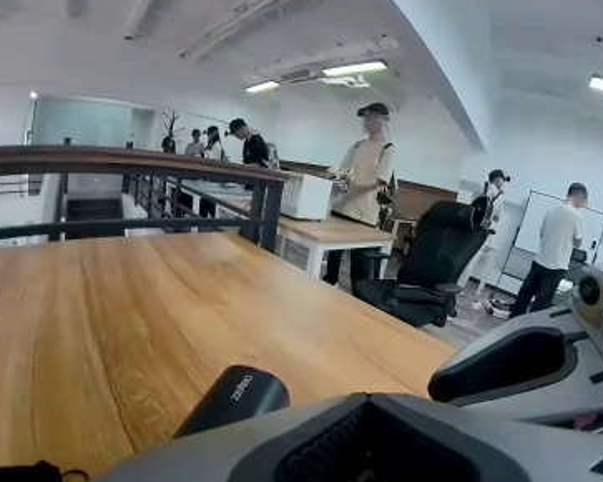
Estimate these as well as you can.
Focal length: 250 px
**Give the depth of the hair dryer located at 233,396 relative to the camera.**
6.9 in

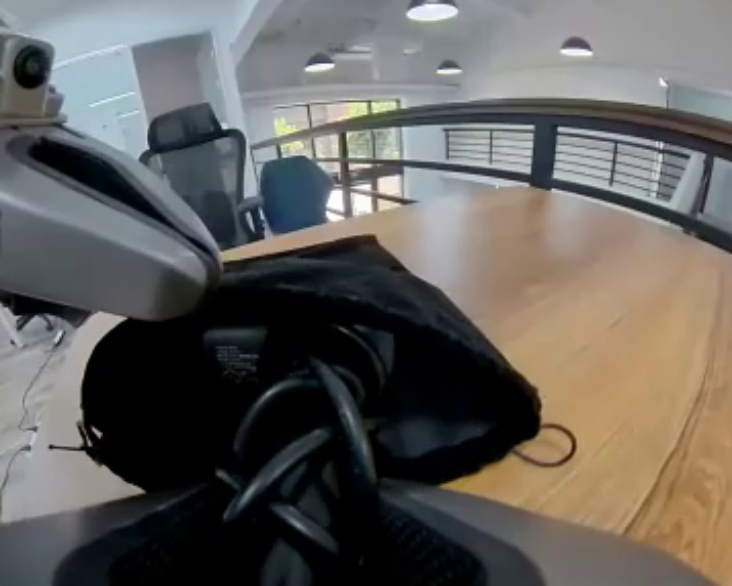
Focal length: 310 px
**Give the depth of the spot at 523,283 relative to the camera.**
12.5 in

